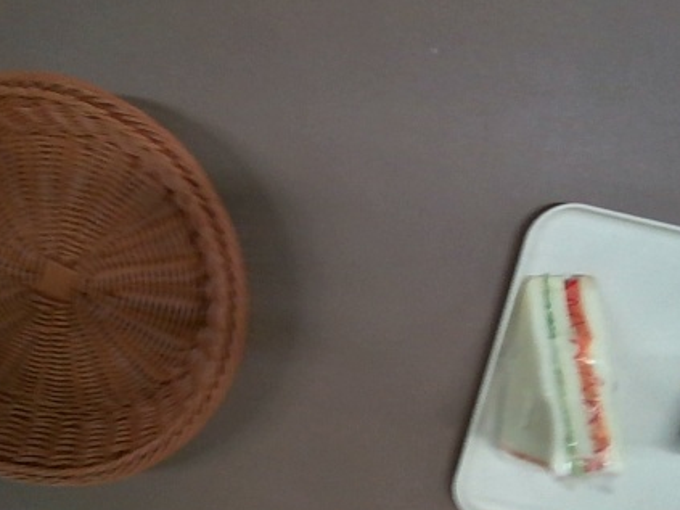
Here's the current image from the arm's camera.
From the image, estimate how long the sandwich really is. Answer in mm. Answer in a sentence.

In real life, the sandwich is about 144 millimeters long.

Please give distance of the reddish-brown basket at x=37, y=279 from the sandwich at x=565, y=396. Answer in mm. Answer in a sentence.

Between the reddish-brown basket and the sandwich, the distance is 390 millimeters.

